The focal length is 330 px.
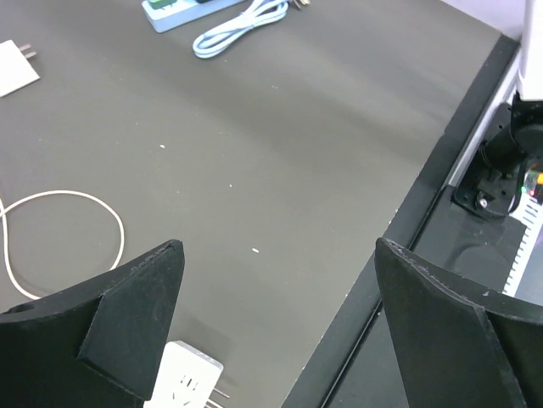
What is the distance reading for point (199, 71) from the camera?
19.18 inches

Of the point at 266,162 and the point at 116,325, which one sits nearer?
the point at 116,325

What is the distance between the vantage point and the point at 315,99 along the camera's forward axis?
1.594ft

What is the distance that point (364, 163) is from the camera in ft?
1.490

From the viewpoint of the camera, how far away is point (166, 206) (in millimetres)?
409

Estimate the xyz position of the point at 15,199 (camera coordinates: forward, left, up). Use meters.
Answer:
(0.397, 0.316, 0.006)

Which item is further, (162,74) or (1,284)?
(162,74)

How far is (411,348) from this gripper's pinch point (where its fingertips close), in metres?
0.066

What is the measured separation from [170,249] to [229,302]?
259 millimetres

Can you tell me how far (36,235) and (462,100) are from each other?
0.620 m

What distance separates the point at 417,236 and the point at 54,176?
1.530 feet

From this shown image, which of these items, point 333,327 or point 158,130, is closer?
point 333,327

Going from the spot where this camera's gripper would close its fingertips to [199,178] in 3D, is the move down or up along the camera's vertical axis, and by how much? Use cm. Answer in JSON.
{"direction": "up", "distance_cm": 5.2}

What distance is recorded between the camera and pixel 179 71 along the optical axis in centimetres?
48.4

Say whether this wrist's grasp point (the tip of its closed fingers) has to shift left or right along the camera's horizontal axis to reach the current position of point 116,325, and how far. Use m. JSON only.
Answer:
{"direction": "left", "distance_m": 0.044}

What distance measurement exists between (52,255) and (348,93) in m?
0.445

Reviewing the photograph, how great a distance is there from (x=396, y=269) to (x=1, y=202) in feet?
1.509

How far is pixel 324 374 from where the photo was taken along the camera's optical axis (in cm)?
36.0

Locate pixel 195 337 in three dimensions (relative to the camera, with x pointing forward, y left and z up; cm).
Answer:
(35.8, 8.7, -14.5)

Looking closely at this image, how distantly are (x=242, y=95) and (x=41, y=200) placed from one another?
292mm

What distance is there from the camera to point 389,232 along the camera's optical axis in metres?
0.426

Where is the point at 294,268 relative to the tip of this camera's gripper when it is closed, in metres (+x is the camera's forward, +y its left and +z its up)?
(0.246, -0.022, -0.056)

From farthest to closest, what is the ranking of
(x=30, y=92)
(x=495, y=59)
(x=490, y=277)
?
(x=495, y=59)
(x=30, y=92)
(x=490, y=277)

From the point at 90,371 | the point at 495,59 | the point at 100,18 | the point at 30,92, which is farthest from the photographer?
the point at 495,59

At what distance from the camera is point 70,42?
489mm

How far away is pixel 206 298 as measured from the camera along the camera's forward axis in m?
0.374

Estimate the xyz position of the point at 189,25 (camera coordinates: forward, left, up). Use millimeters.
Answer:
(518, 136, 281)
